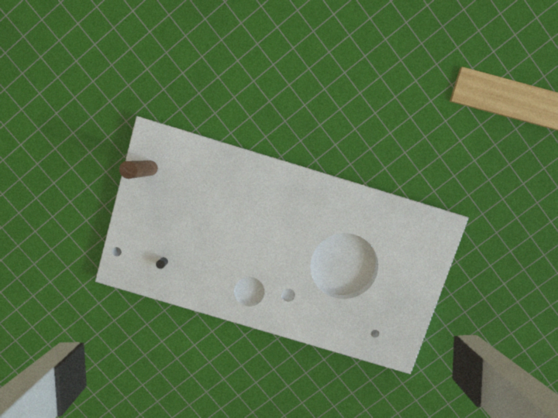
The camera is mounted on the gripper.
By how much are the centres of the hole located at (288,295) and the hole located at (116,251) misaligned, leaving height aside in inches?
4.6 inches
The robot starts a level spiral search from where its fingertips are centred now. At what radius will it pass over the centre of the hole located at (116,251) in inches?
4.2 inches
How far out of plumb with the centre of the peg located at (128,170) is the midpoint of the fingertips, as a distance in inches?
3.7 inches
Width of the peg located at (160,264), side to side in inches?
0.2 inches
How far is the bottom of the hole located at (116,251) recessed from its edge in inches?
0.3 inches
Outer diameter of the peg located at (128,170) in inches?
0.4 inches
